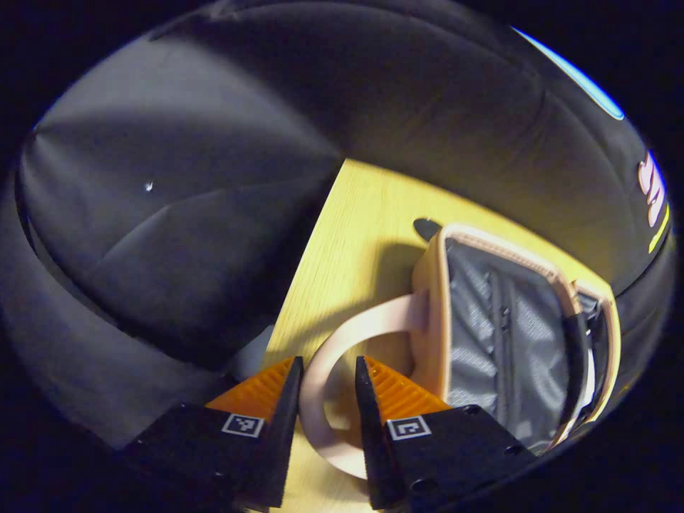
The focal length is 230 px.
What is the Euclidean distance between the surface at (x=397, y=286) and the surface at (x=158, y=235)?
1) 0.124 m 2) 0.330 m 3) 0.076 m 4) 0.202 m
2
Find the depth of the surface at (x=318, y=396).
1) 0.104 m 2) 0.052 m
1
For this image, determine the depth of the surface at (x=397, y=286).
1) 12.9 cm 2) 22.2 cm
2
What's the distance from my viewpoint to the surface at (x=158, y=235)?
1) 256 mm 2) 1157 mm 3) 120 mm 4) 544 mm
1
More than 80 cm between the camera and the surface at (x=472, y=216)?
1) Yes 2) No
2
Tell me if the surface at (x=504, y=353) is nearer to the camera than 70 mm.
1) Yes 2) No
2
